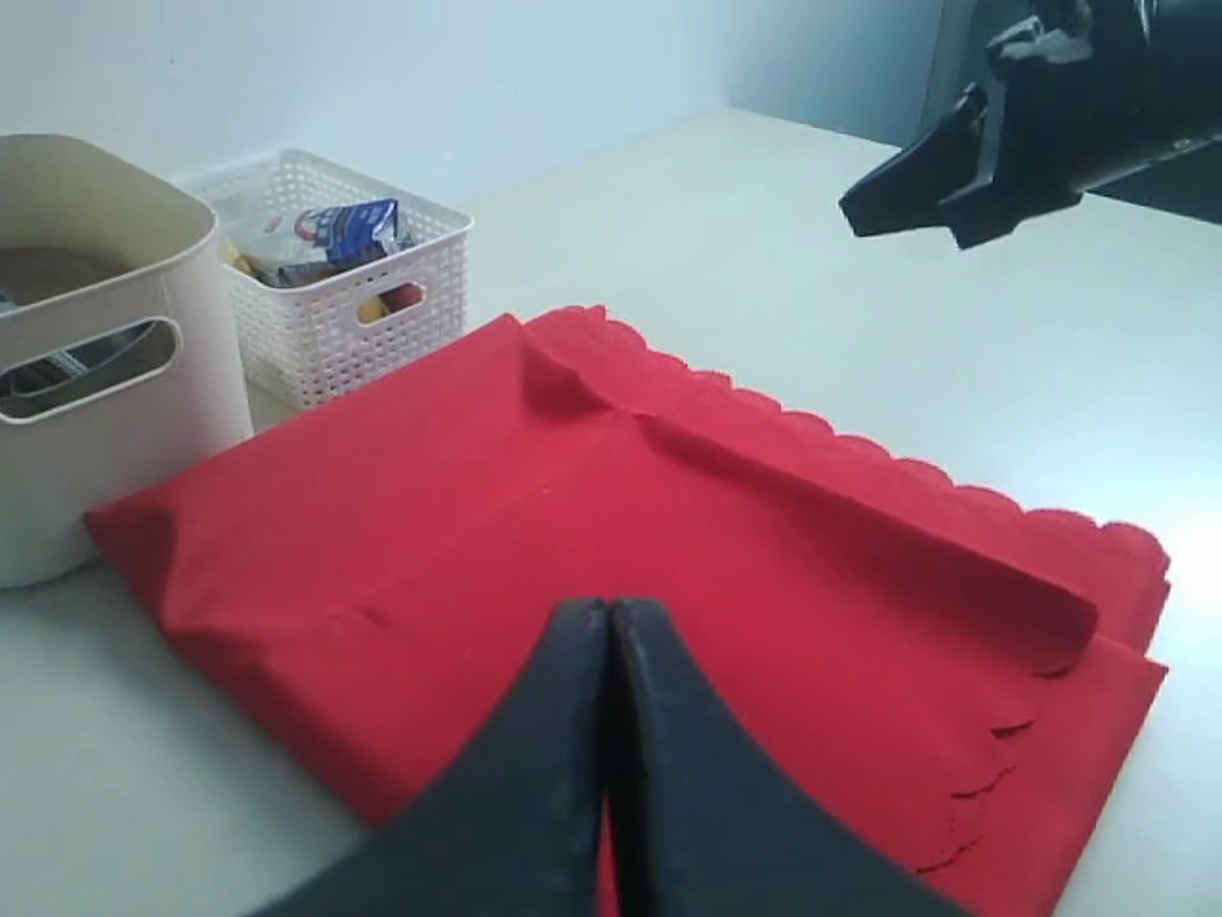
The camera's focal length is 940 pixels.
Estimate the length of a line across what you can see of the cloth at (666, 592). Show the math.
Physical size ~ 47.6 cm
Endpoints: (109, 507), (1166, 669)
Size in the image = sqrt((1166 - 109)**2 + (669 - 507)**2) = 1069 px
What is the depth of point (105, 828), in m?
0.349
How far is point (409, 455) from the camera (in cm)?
51.0
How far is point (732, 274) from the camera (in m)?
0.741
